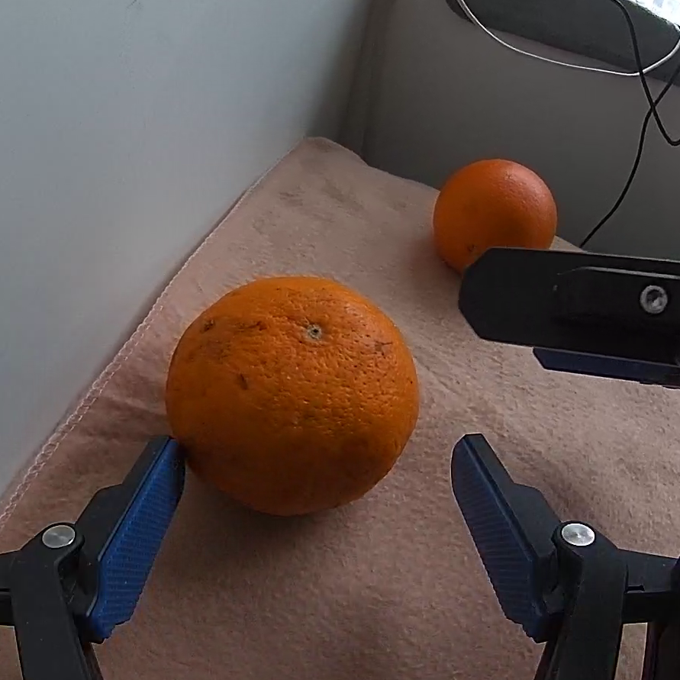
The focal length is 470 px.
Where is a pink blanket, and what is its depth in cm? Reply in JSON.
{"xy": [342, 653], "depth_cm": 10.4}
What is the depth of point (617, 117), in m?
0.329
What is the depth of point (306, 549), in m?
0.125
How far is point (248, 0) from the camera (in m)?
0.145
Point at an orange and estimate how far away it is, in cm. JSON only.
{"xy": [291, 385], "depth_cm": 10.9}
